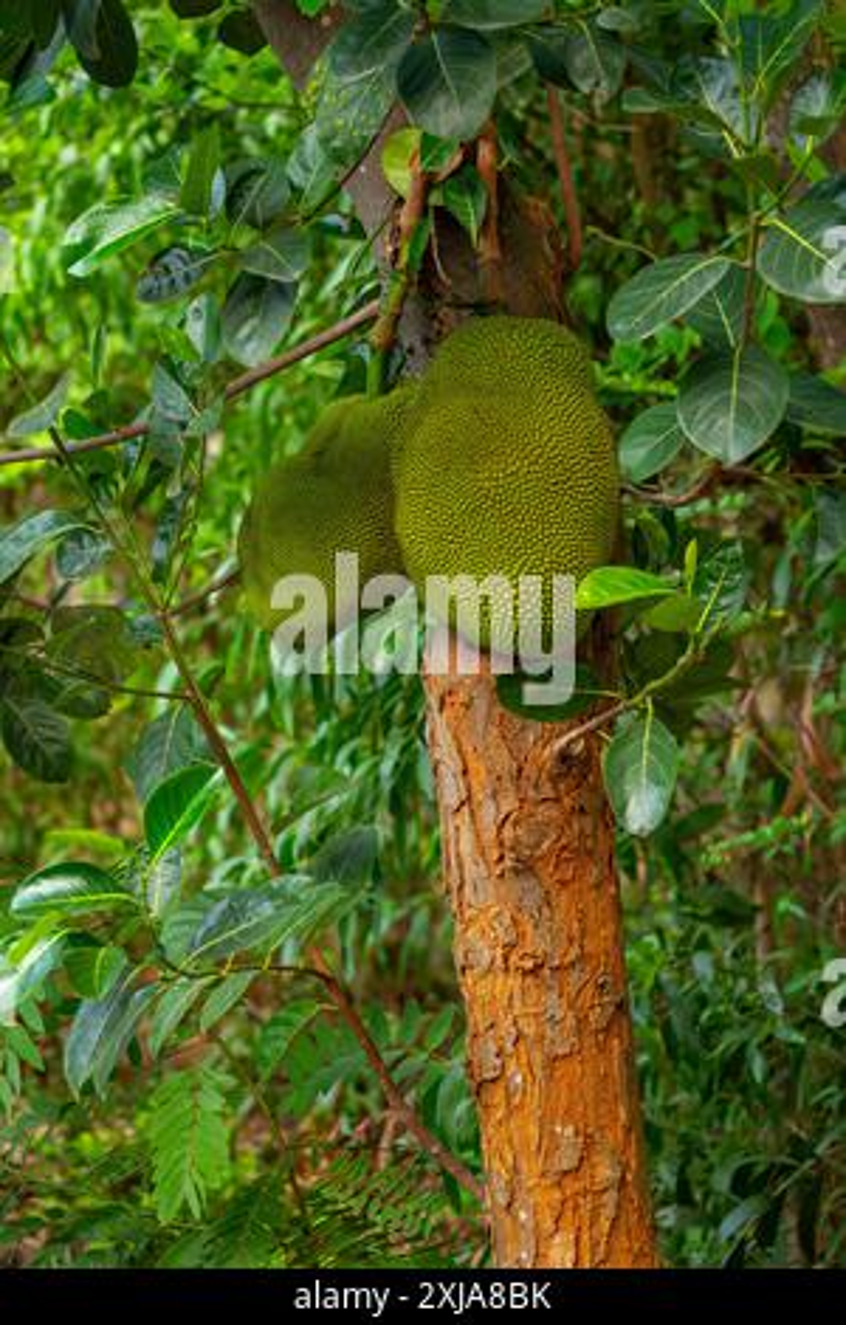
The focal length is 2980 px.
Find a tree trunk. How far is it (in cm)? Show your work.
Pixel: (540, 982)
Endpoints: (489, 678), (585, 1264)
Size in the image = √((585 - 489)² + (1264 - 678)²) = 594 px
Real size ≈ 61.4 cm
Depth = focal length · real size / size in the image = 2980 · 61.4 / 594 = 308.0 cm
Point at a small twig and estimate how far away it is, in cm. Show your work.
Pixel: (565, 179)
Endpoints: (548, 83), (576, 269)
Size in the image = √((576 - 548)² + (269 - 83)²) = 188 px
Real size ≈ 21.0 cm
Depth = focal length · real size / size in the image = 2980 · 21.0 / 188 = 332.9 cm
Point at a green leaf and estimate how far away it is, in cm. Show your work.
Pixel: (269, 917)
Endpoints: (190, 945), (359, 889)
Size in the image = √((359 - 190)² + (945 - 889)²) = 178 px
Real size ≈ 18.2 cm
Depth = focal length · real size / size in the image = 2980 · 18.2 / 178 = 304.7 cm
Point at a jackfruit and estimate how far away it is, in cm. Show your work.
Pixel: (506, 475)
Endpoints: (494, 649), (517, 319)
Size in the image = √((517 - 494)² + (649 - 319)²) = 331 px
Real size ≈ 33.7 cm
Depth = focal length · real size / size in the image = 2980 · 33.7 / 331 = 303.4 cm
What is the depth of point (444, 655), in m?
3.14
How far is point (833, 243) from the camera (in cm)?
284.7
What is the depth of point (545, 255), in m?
3.24
